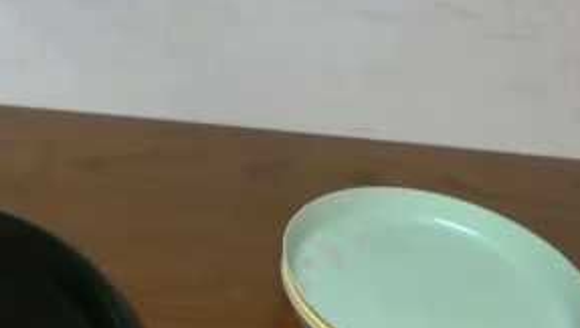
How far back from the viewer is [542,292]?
42.0cm

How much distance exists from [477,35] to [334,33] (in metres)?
0.12

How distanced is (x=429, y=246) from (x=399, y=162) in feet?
0.48

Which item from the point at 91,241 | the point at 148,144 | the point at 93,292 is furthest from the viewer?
the point at 148,144

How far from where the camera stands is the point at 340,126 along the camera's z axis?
2.049 ft

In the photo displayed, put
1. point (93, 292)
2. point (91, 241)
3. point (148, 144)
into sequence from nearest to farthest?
point (93, 292), point (91, 241), point (148, 144)

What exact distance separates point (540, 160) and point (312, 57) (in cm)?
23.2

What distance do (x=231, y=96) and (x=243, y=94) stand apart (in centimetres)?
1.1

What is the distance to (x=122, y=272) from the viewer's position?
0.40 meters

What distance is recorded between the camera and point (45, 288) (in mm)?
366

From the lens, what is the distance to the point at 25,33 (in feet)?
1.89

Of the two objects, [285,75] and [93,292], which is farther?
[285,75]

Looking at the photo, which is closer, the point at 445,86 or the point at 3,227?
the point at 3,227

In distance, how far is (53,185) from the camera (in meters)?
0.48

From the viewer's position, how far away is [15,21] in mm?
573

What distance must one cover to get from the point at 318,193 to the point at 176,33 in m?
0.19

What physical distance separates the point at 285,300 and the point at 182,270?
69mm

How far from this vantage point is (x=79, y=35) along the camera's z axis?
57.9cm

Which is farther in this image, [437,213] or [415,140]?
[415,140]

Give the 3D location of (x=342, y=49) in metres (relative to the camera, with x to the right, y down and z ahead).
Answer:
(0.045, -0.100, 0.592)

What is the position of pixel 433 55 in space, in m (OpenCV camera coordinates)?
(0.125, -0.094, 0.598)

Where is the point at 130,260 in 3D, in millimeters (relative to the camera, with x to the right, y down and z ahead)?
(-103, 62, 412)

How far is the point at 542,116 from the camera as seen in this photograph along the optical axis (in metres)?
0.63
